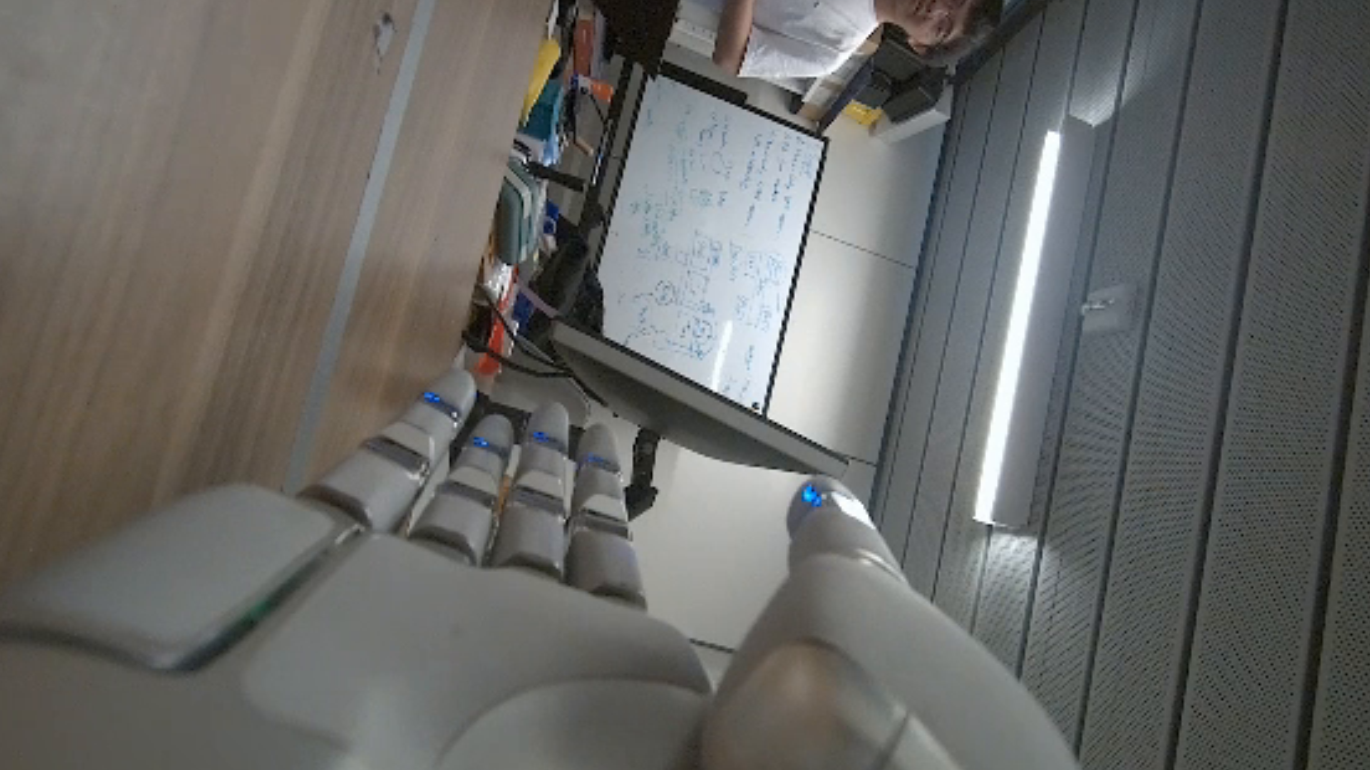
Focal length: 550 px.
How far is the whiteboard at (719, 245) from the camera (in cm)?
217.4
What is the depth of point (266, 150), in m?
0.178
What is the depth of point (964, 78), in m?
2.561
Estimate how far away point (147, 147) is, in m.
0.135
